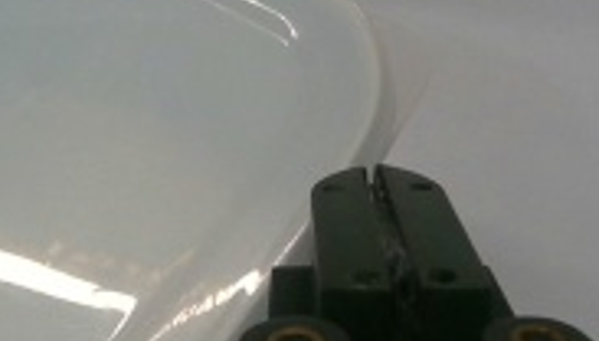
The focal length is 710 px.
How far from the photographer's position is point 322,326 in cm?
7.6

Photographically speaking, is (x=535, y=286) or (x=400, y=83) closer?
(x=535, y=286)

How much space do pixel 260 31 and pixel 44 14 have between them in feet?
0.22

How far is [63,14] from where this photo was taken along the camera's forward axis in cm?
21.7

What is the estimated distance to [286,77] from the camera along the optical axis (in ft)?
0.64

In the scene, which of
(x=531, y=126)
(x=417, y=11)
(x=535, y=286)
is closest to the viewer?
(x=535, y=286)

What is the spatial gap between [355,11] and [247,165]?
56 millimetres

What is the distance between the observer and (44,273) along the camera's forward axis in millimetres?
176

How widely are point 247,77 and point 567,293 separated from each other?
0.327 feet

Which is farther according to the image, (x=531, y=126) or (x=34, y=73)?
(x=34, y=73)

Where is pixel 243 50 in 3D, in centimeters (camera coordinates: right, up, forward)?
(-1.6, 3.4, 20.2)

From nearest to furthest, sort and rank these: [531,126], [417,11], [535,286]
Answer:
[535,286] → [531,126] → [417,11]

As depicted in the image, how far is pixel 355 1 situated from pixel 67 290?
11.2 cm

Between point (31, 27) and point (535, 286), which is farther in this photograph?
point (31, 27)

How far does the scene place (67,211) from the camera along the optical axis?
0.605ft

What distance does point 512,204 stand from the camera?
17.3 cm

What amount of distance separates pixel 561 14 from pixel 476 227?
2.80 inches

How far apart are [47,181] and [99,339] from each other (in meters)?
0.05

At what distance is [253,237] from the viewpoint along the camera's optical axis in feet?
0.56

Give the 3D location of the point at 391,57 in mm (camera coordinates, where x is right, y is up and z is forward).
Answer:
(26, 32, 200)

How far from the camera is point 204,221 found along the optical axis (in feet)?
0.58

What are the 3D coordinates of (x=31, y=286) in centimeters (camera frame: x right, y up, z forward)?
(-6.6, -2.9, 17.5)

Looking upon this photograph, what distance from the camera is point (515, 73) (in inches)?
7.55
